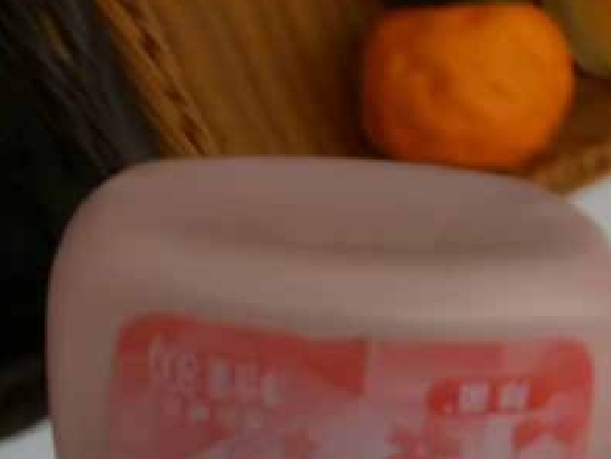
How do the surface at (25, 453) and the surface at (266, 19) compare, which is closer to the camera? the surface at (25, 453)
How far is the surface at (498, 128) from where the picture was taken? 289 millimetres
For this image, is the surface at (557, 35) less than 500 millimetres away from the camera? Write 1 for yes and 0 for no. 1
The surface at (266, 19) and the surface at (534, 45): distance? 93 millimetres
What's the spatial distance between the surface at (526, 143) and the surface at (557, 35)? 38 millimetres
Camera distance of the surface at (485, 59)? 286 millimetres
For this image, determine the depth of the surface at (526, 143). 296 millimetres
